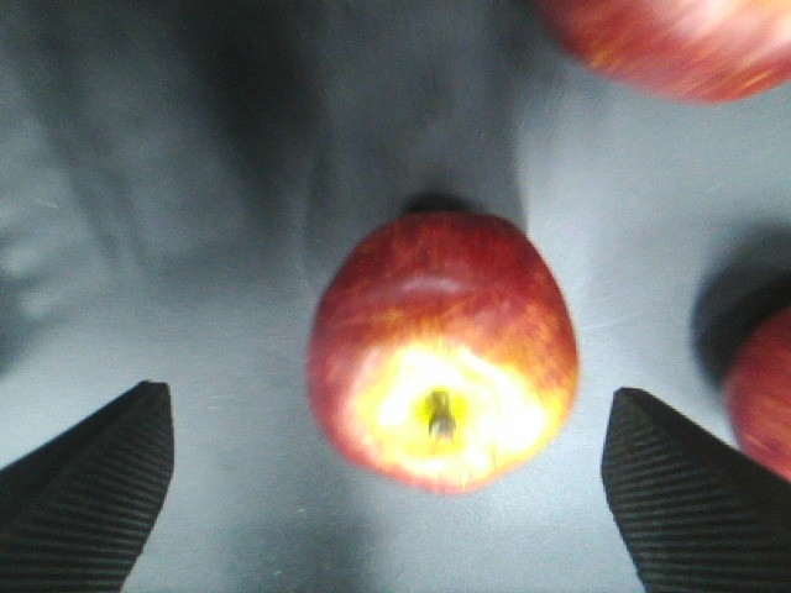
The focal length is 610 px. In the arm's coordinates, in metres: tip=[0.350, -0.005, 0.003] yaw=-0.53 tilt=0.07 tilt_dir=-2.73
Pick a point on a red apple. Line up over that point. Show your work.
Red apple: at (443, 353)
Going straight down, the gripper lands at: (406, 355)
Offset right in the image ≈ 0.008 m
Offset up in the image ≈ 0.001 m
Image right, in the arm's axes = (cos(yaw), sin(yaw)) = (cos(-0.53), sin(-0.53)) = (0.863, -0.506)
Image up, in the arm's axes = (-sin(yaw), cos(yaw)) = (0.506, 0.863)
Move = offset right × image right + offset up × image up = 0.008 × (0.863, -0.506) + 0.001 × (0.506, 0.863) = (0.007, -0.003) m
Goal = tip + move = (0.350, -0.005) + (0.007, -0.003) = (0.357, -0.008) m
Distance to move = √(0.007² + (-0.003)²) = 0.008 m
Lined up before moving (within 0.02 m)? 0.008 < 0.02, so yes
